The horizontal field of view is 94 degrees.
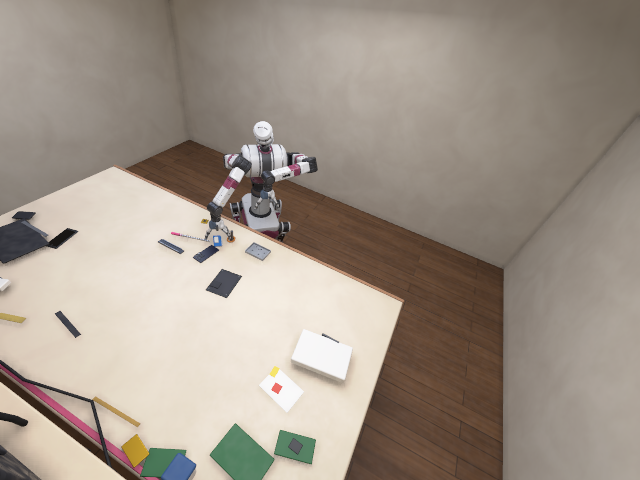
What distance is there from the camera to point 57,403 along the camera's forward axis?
1.23m

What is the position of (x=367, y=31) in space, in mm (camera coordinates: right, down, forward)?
(429, -1883, 2699)

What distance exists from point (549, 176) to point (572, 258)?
0.87 metres

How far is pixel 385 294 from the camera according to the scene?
6.293 feet

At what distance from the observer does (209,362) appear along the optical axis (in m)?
1.45

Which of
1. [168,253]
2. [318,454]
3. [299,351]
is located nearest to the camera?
[318,454]

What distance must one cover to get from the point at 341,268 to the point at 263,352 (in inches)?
65.40

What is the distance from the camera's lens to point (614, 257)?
1.86 m

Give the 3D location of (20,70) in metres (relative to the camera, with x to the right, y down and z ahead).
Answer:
(-2.499, -1.414, 2.493)

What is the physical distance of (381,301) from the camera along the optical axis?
1871 mm

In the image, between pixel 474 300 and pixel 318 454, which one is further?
pixel 474 300

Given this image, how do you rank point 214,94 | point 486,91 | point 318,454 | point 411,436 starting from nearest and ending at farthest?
point 318,454, point 411,436, point 486,91, point 214,94

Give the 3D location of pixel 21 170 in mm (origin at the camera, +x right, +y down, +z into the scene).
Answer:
(-2775, -646, 2778)

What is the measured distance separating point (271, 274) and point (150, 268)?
28.11 inches

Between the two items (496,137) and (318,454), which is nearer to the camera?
(318,454)

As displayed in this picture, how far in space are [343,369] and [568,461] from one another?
1.28 meters

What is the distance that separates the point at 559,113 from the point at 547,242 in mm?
1108

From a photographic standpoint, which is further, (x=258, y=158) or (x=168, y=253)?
(x=258, y=158)

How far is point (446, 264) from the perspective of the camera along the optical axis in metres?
3.37

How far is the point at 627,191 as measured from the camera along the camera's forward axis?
2006 mm

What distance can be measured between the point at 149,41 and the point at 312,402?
4.04m

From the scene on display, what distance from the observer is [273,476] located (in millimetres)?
1172

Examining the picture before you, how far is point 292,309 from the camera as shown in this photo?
173.0 centimetres
